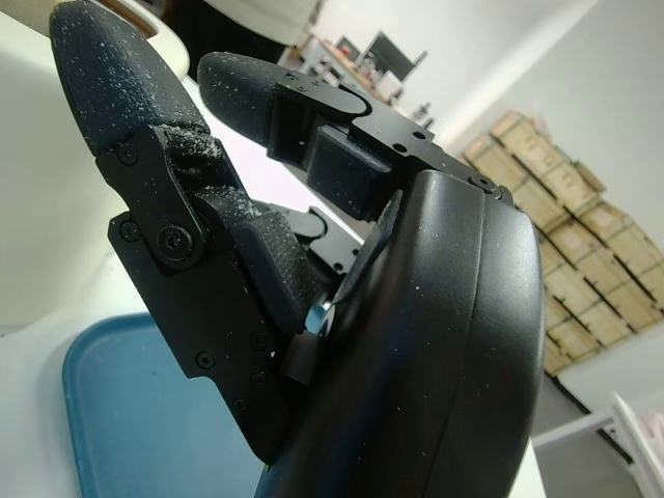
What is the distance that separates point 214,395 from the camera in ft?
0.778

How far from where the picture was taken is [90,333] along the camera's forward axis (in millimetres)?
212

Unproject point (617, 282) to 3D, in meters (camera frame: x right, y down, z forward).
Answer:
(2.571, 0.337, 2.648)

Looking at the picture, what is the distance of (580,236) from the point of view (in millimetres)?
2669

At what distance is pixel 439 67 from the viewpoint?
281.9 centimetres

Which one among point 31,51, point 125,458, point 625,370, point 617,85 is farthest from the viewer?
point 625,370

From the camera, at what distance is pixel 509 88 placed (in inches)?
101.41

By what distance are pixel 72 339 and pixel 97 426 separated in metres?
0.062

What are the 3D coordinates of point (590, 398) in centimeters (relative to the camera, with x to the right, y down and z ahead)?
(272.1, 156.3, 307.1)

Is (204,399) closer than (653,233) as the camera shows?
Yes

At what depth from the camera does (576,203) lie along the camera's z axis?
8.524 ft

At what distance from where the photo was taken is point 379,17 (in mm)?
2842

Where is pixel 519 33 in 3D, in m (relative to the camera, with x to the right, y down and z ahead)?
(1.637, -1.732, 2.531)

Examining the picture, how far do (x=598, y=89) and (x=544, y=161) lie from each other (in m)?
0.629

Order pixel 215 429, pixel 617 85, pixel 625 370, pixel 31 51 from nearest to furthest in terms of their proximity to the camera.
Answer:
pixel 31 51 → pixel 215 429 → pixel 617 85 → pixel 625 370

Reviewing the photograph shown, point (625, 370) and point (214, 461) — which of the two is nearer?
point (214, 461)

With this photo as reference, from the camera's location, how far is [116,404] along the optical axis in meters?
0.197

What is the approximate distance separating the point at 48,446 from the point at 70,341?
65 mm

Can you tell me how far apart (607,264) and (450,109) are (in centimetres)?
191.5

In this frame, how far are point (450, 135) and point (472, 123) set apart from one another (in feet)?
0.642

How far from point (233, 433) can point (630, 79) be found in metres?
3.450

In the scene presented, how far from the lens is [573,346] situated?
9.747ft
